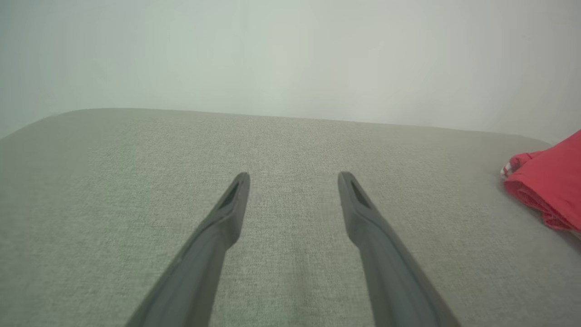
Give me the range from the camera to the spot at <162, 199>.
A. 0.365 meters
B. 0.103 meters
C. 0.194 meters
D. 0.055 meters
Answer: C. 0.194 meters
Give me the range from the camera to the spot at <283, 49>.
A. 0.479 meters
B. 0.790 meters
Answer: A. 0.479 meters
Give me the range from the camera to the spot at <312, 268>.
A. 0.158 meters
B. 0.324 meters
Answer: A. 0.158 meters
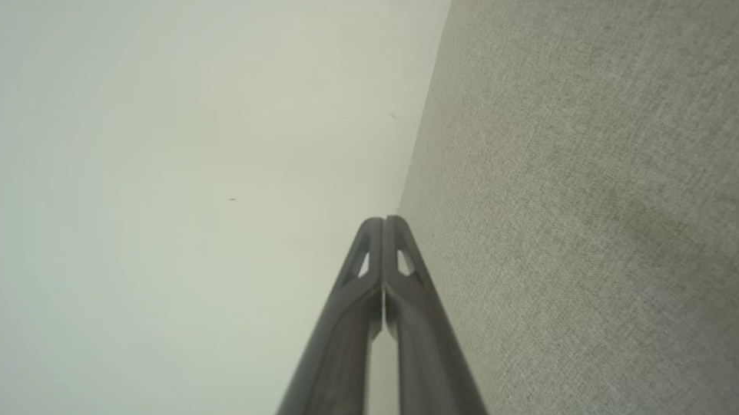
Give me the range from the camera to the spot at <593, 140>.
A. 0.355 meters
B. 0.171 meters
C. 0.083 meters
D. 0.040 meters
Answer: B. 0.171 meters
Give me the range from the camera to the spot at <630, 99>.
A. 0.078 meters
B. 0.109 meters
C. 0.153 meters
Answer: C. 0.153 meters
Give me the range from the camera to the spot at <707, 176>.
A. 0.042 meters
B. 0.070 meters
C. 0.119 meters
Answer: C. 0.119 meters
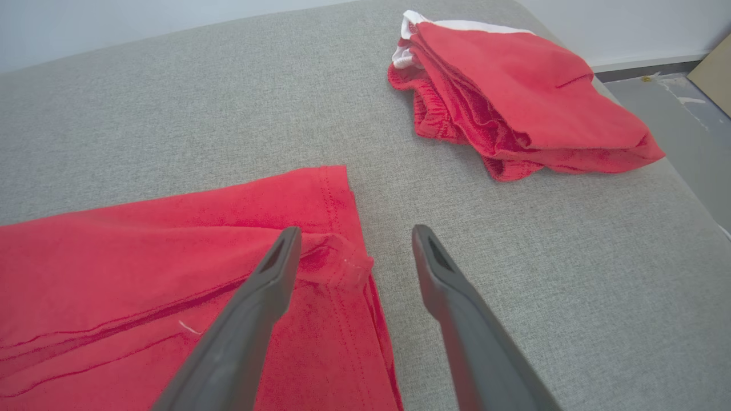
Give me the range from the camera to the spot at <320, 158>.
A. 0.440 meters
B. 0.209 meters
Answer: B. 0.209 meters
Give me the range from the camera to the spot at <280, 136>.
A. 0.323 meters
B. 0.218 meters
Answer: B. 0.218 meters
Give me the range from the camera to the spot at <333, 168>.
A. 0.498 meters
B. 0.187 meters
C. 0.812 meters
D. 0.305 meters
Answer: B. 0.187 meters
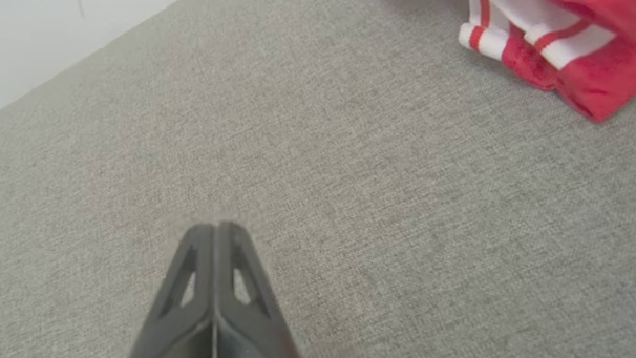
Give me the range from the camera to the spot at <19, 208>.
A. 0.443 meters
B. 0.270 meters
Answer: B. 0.270 meters
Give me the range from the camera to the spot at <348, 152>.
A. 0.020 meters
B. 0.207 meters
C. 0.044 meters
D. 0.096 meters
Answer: B. 0.207 meters
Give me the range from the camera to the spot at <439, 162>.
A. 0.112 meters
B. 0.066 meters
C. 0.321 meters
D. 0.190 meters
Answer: D. 0.190 meters
